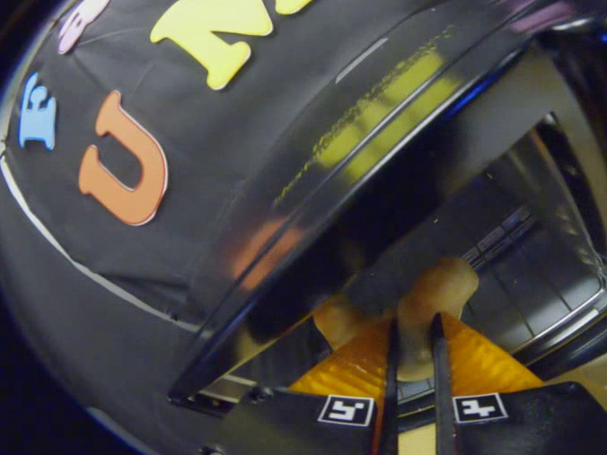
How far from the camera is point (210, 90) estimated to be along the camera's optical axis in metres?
0.51

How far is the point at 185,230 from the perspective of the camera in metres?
0.60

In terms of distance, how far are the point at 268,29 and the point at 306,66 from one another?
0.417 ft

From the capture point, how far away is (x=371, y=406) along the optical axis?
0.07 m

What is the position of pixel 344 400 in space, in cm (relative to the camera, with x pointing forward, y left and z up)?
(7.2, -0.6, -5.9)

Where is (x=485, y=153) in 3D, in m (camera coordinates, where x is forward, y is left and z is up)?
(0.056, -0.043, 0.020)

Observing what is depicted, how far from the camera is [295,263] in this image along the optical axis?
0.08 m

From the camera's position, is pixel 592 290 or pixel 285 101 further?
pixel 285 101

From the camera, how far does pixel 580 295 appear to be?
0.12 meters

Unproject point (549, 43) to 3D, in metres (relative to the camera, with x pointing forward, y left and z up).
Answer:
(0.032, -0.049, 0.048)

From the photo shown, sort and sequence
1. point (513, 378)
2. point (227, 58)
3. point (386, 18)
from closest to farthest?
point (513, 378)
point (386, 18)
point (227, 58)

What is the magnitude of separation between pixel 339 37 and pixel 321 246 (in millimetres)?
525

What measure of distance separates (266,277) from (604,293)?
206mm

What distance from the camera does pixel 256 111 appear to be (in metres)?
0.52

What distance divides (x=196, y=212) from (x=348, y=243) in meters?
0.58

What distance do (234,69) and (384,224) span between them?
0.56 m

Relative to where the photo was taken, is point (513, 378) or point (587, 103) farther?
point (513, 378)

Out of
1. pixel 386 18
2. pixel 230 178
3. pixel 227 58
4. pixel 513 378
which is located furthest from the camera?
pixel 230 178

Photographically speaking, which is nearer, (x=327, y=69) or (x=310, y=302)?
(x=310, y=302)

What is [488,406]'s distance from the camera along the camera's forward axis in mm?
52

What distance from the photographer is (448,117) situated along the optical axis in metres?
0.05

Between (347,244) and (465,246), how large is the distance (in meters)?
0.18

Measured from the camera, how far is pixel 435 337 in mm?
110
